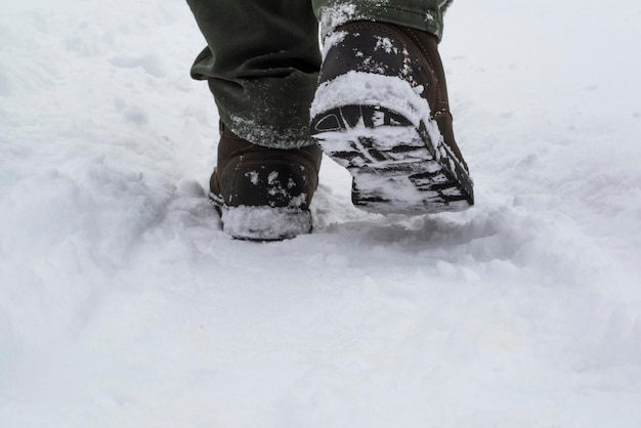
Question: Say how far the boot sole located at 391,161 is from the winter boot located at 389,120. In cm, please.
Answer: 7.4 centimeters.

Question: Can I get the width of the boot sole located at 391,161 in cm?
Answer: 10.5 centimeters.

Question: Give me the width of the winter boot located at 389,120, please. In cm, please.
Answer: 13.2 centimeters.

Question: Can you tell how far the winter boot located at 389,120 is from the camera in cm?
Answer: 90.7 centimeters.

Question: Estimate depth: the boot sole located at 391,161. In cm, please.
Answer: 97.2 centimeters.

